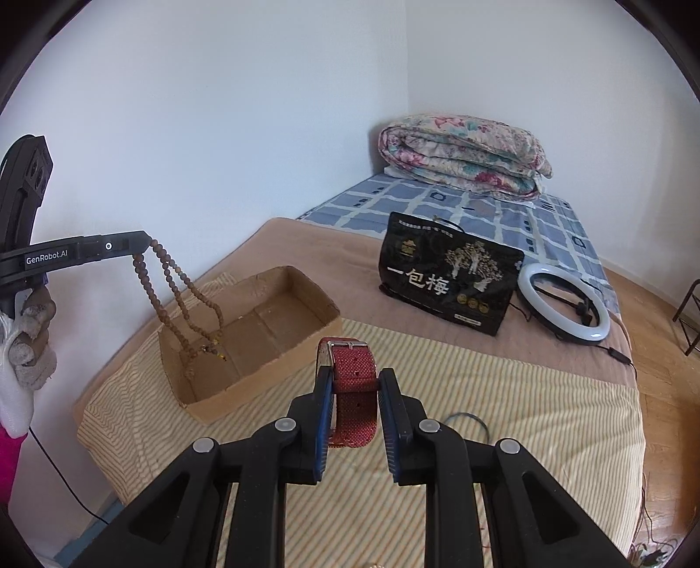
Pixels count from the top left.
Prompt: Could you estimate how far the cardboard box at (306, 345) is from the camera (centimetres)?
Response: 34.6 cm.

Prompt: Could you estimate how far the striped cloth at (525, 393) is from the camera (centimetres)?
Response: 31.8 cm.

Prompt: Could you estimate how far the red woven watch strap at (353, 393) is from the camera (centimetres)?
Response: 11.0 cm.

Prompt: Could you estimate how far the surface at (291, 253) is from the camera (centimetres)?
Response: 60.9 cm.

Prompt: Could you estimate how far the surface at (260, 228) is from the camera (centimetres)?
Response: 69.4 cm.

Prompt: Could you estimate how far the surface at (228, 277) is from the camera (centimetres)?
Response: 53.6 cm.

